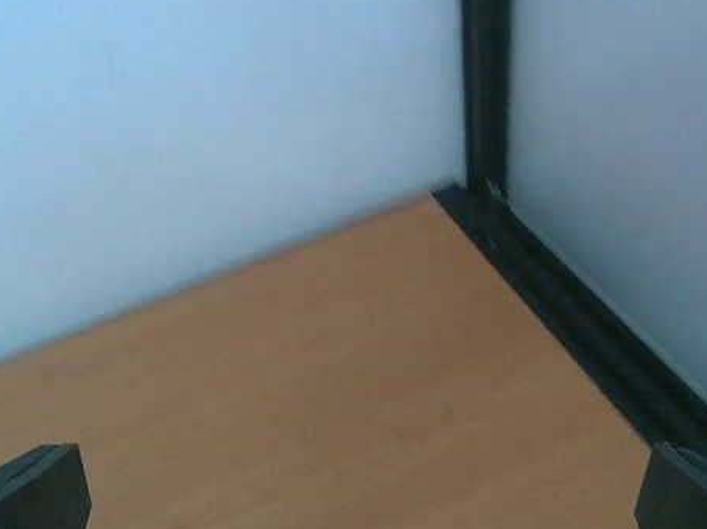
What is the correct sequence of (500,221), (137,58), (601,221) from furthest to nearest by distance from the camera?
1. (500,221)
2. (601,221)
3. (137,58)

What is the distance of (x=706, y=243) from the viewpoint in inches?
13.52

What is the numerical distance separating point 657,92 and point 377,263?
224 mm

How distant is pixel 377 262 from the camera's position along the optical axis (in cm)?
47.4

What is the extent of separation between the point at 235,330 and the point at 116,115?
168 millimetres

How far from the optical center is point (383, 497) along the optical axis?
339 mm

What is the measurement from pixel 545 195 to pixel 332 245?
0.581ft

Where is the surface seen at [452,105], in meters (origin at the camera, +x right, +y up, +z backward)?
(0.081, 0.131, -0.501)

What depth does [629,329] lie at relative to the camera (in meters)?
0.441

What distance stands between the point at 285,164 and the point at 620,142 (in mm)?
239

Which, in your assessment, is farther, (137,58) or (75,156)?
(75,156)

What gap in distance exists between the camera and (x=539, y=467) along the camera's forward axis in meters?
0.338

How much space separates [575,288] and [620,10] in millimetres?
187

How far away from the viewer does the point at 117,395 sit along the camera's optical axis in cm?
41.9

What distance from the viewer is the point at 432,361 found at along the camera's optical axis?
1.311ft

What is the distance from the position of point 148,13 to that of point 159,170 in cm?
11.1

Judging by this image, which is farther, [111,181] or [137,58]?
[111,181]

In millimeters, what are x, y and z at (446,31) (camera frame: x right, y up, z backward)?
(69, 174, -454)

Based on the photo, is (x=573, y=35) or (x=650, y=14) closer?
(x=650, y=14)

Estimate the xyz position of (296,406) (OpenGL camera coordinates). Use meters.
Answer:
(-0.036, -0.091, -0.391)

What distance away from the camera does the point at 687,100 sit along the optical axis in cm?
31.9

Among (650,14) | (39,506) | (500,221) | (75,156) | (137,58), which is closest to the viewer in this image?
(39,506)

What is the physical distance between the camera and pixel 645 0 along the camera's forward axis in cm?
32.1
